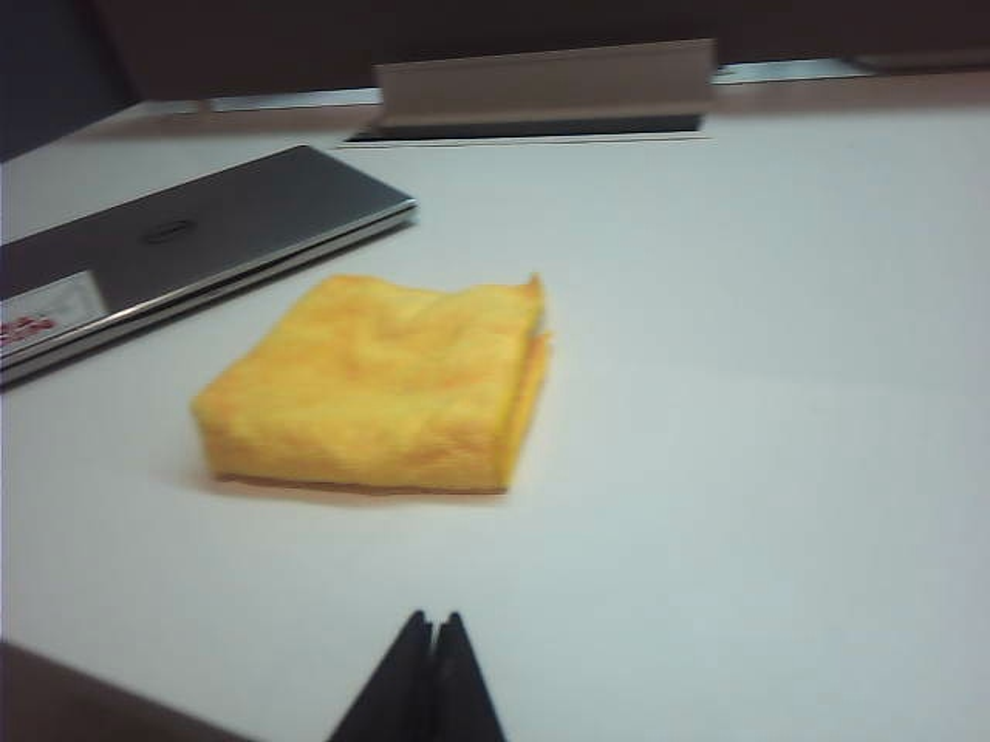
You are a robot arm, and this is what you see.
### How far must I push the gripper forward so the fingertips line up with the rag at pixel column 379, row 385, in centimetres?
22.7 cm

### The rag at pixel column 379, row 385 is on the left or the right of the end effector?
Left

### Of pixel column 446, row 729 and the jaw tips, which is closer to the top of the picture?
The jaw tips

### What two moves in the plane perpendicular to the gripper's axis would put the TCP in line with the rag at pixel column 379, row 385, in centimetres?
Left: 5.7 cm, down: 10.6 cm

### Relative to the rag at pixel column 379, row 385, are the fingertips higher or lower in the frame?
Lower

